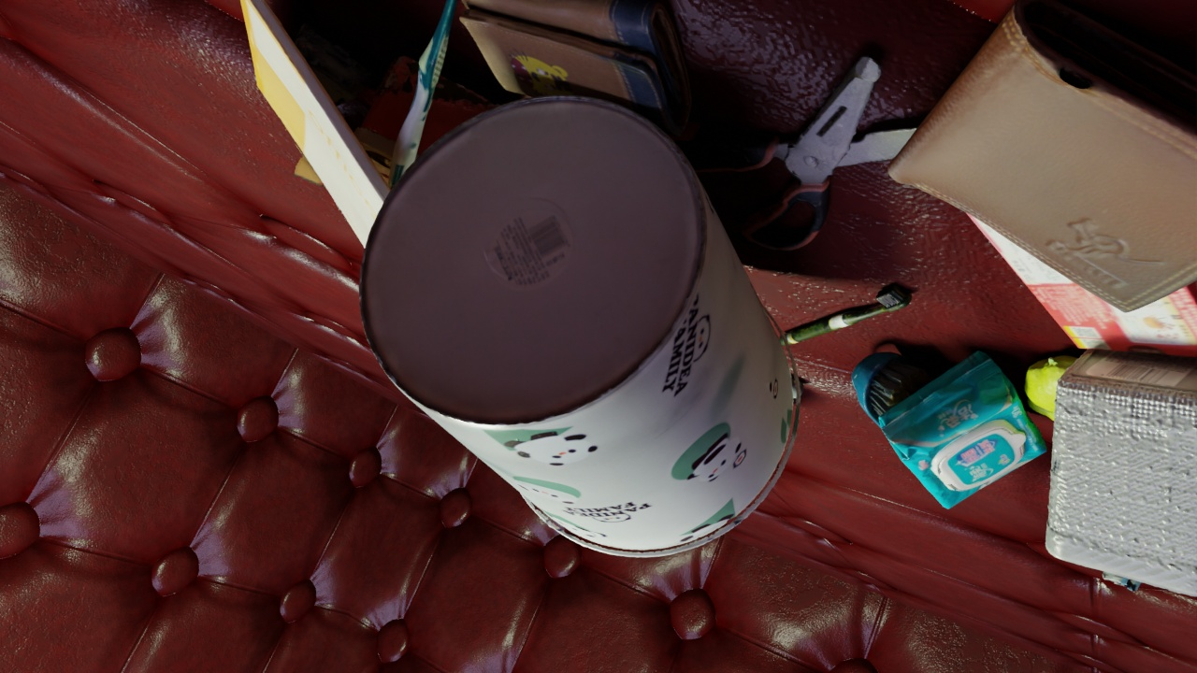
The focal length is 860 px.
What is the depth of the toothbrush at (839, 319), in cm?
65.6
